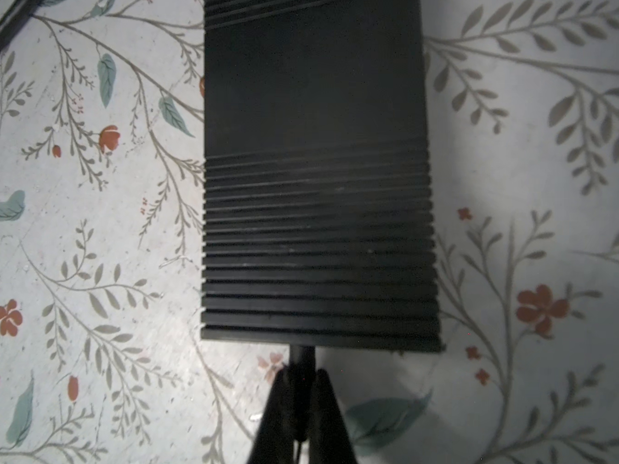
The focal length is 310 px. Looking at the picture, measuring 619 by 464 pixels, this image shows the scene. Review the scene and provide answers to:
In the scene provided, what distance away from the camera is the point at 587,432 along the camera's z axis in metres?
0.092

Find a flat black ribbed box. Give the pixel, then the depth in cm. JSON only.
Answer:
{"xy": [317, 156], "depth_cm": 8.7}

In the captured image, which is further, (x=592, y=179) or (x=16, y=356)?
(x=16, y=356)

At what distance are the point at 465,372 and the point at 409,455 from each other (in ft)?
0.100

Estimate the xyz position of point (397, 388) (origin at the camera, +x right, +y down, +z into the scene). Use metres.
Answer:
(0.028, 0.047, 0.104)

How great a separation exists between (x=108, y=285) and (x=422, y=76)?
0.461ft

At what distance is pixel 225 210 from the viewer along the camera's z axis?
9.4 centimetres

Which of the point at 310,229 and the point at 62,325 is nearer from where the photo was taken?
the point at 310,229

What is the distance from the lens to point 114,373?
13.1cm

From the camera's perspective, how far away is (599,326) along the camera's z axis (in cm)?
9.1

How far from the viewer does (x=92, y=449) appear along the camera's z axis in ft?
0.435

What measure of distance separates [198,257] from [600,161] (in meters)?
0.136

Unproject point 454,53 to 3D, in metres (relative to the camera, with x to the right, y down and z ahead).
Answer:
(0.048, -0.056, 0.100)

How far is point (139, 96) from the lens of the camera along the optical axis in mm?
130

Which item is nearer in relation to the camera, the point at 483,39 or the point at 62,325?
the point at 483,39

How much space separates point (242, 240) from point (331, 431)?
5.0 cm

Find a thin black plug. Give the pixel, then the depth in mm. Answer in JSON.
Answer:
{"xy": [302, 358], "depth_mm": 94}

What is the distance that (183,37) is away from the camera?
0.126 meters

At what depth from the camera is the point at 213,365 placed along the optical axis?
120mm
